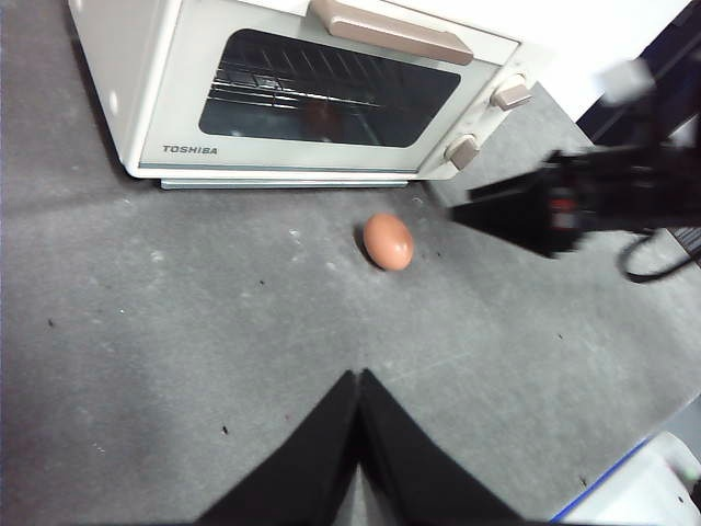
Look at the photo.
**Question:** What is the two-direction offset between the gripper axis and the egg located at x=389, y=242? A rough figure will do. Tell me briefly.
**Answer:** You'd move 3 centimeters to the right and 7 centimeters down.

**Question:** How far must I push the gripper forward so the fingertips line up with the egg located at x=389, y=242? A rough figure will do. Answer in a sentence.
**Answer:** Depth-wise, along the approach, the egg located at x=389, y=242 lies in front of the fingers by 33 centimeters.

